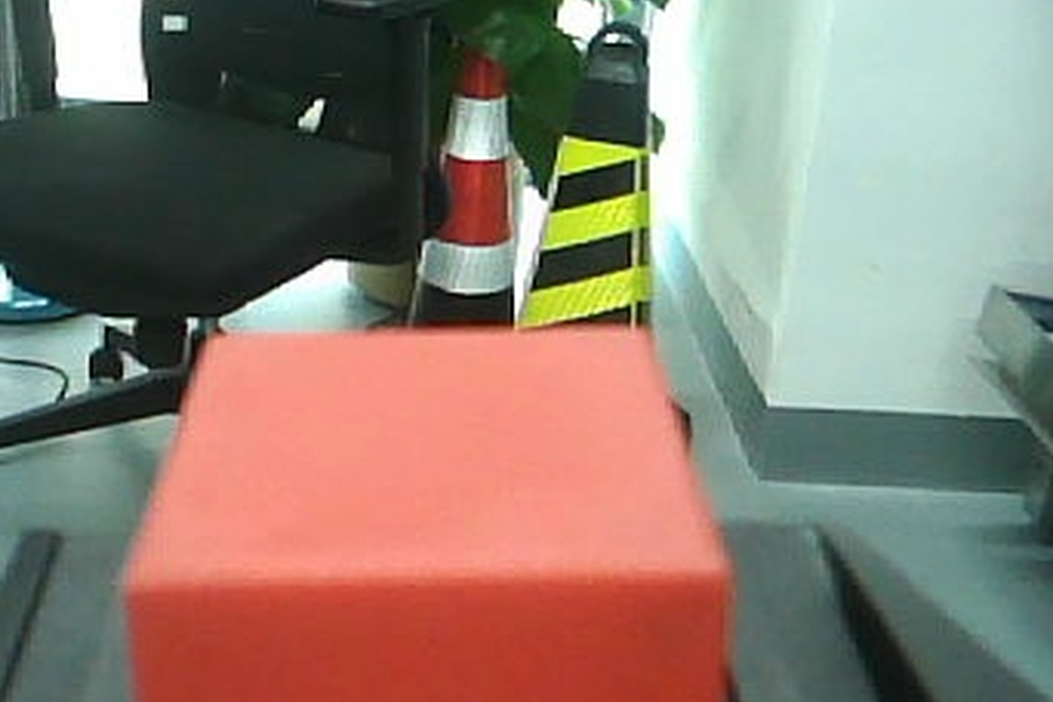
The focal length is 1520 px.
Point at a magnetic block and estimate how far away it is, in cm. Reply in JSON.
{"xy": [432, 580], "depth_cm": 7.7}
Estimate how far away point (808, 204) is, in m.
1.911
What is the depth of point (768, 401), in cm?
201.3
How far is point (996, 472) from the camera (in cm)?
200.1
